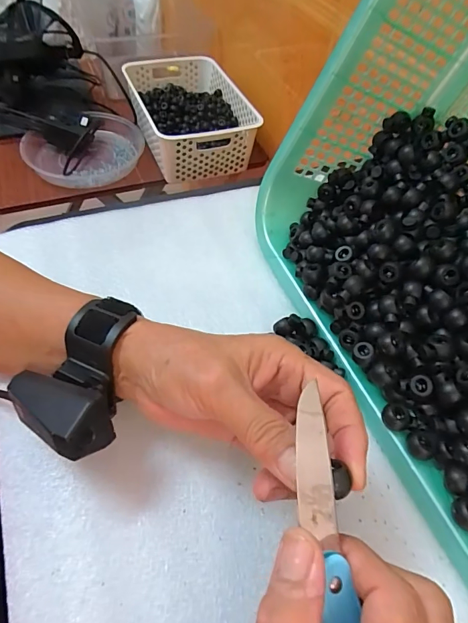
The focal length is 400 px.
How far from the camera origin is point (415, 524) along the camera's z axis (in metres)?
0.262

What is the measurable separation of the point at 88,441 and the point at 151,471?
6.3 centimetres

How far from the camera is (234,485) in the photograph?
263 millimetres

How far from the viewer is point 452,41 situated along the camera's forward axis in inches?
12.22

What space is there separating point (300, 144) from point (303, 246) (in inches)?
3.53

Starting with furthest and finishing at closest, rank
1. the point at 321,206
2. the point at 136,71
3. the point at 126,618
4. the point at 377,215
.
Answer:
the point at 136,71 → the point at 321,206 → the point at 377,215 → the point at 126,618

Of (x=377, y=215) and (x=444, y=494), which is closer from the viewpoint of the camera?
(x=444, y=494)

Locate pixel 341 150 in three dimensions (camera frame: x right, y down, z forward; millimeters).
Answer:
(98, -147, 364)

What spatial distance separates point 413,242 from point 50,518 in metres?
0.307

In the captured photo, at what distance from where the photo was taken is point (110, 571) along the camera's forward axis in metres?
0.230

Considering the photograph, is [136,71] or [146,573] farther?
[136,71]

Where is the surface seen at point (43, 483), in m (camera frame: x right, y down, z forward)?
(-0.119, 0.107, 0.252)

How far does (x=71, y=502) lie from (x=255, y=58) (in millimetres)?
1032

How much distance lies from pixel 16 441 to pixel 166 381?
128mm

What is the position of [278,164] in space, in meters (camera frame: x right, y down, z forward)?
(0.040, -0.133, 0.358)

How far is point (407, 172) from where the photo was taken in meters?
0.340

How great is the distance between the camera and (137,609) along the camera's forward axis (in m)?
0.222

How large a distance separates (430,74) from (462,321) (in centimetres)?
20.7

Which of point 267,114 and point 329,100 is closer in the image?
point 329,100

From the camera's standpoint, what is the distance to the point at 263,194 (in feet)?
1.213

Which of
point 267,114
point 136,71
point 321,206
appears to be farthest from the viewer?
point 267,114

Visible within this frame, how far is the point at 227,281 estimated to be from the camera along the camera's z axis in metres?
0.368

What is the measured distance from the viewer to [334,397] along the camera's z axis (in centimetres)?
21.0
